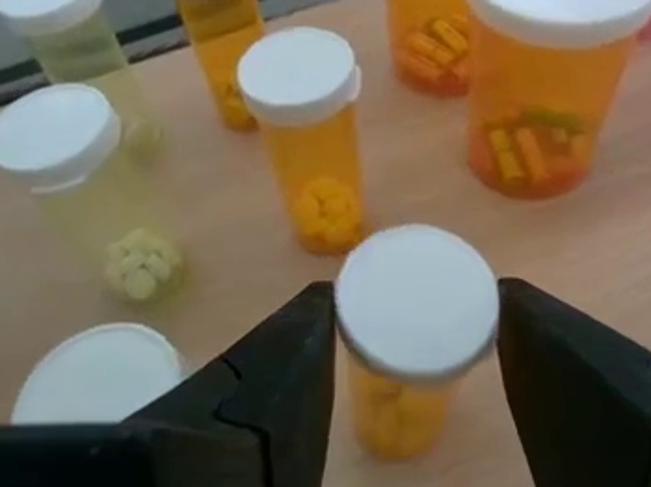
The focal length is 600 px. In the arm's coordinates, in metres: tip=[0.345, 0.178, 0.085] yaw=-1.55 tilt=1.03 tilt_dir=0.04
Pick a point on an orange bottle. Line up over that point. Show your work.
Orange bottle: pixel (406, 350)
Going straight down, the gripper lands at: (415, 308)
Error right in the picture ≈ -0.002 m
Error up in the picture ≈ -0.015 m
Picture right, in the arm's axes = (cos(yaw), sin(yaw)) = (cos(-1.55), sin(-1.55)) = (0.021, -1.000)
Picture up, in the arm's axes = (-sin(yaw), cos(yaw)) = (1.000, 0.021)
Move = error right × picture right + error up × picture up = -0.002 × (0.021, -1.000) + (-0.015) × (1.000, 0.021) = (-0.015, 0.002) m
Target = tip + move = (0.345, 0.178) + (-0.015, 0.002) = (0.330, 0.180) m
Length of the move = √((-0.015)² + 0.002²) = 0.015 m
Lined up before the move (within 0.02 m)? 0.015 < 0.02, so yes
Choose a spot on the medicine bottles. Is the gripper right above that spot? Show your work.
Medicine bottles: pixel (315, 142)
Going straight down, the gripper lands at: (415, 308)
Error right in the picture ≈ -0.021 m
Error up in the picture ≈ 0.045 m
Picture right, in the arm's axes = (cos(yaw), sin(yaw)) = (cos(-1.55), sin(-1.55)) = (0.021, -1.000)
Picture up, in the arm's axes = (-sin(yaw), cos(yaw)) = (1.000, 0.021)
Move = error right × picture right + error up × picture up = -0.021 × (0.021, -1.000) + 0.045 × (1.000, 0.021) = (0.045, 0.022) m
Target = tip + move = (0.345, 0.178) + (0.045, 0.022) = (0.390, 0.200) m
Length of the move = √(0.045² + 0.022²) = 0.050 m
Lined up (within 0.02 m)? 0.050 ≥ 0.02, so no
